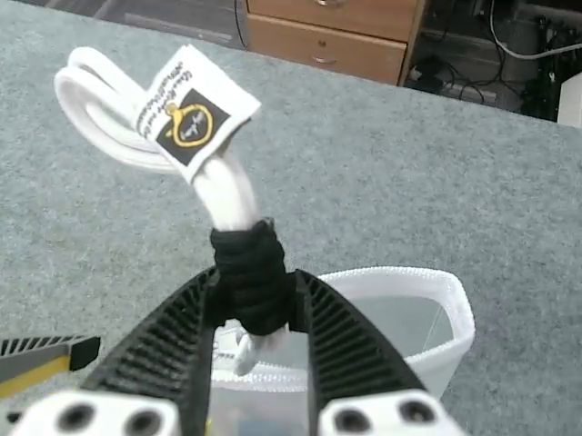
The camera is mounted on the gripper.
Along the camera's viewing axis, the surface at (500, 180) is 38.5 cm out.
The printed tag @ (192, 118) lies at roughly 11.4 cm from the camera.
The surface at (22, 87) appears at a camera distance of 49.1 cm.
Between the printed tag @ (192, 118) and the surface at (42, 66), the distance is 49.7 cm.
